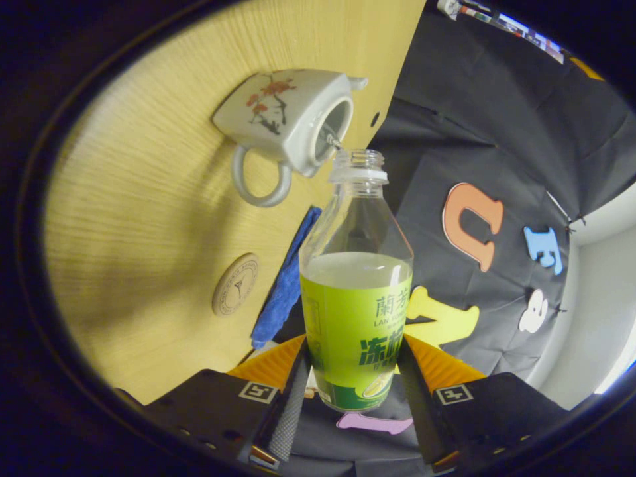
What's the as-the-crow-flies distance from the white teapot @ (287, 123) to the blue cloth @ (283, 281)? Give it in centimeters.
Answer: 36.1
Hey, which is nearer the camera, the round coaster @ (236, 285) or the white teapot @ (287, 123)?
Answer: white teapot
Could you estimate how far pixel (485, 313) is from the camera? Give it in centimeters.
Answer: 57.8
